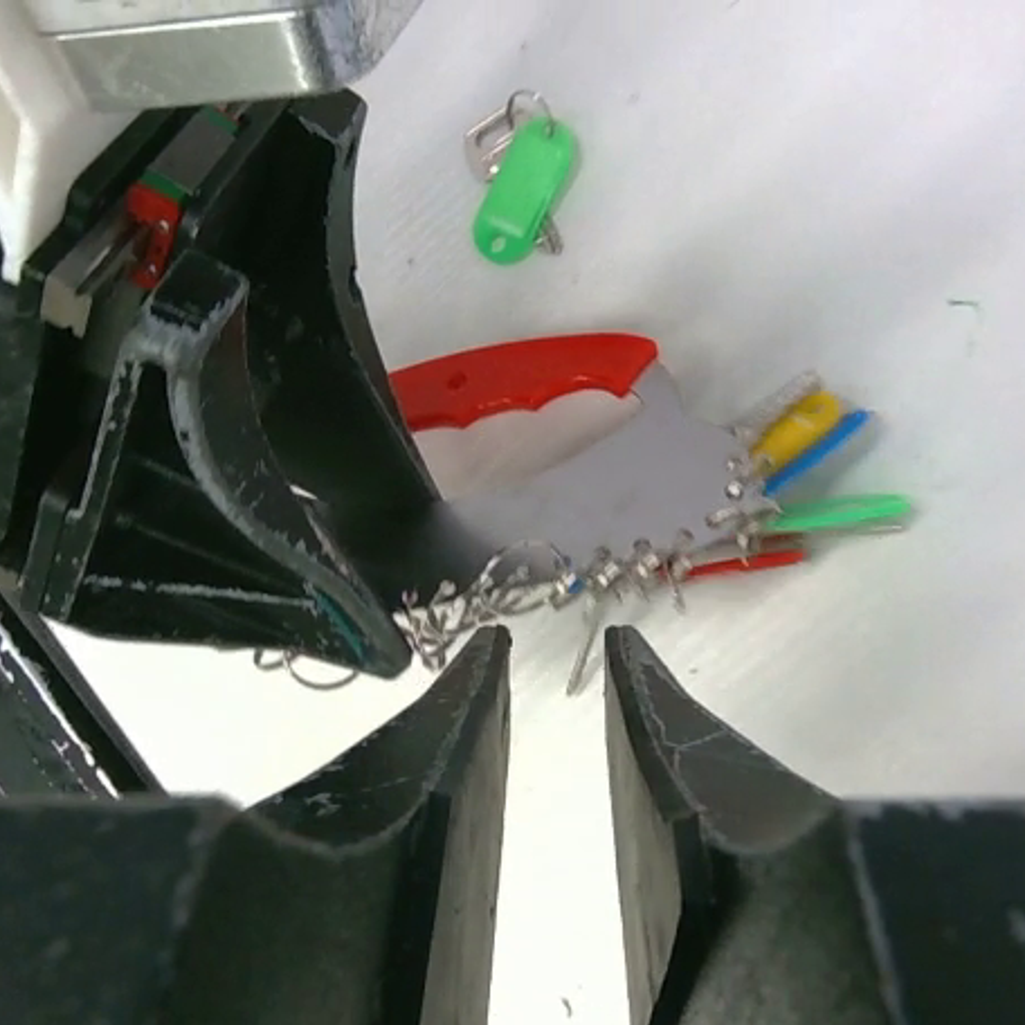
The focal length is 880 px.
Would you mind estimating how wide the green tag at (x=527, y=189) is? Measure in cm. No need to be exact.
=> I'd put it at 2 centimeters.
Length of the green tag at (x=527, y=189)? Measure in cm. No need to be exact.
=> Best guess, 5 centimeters.
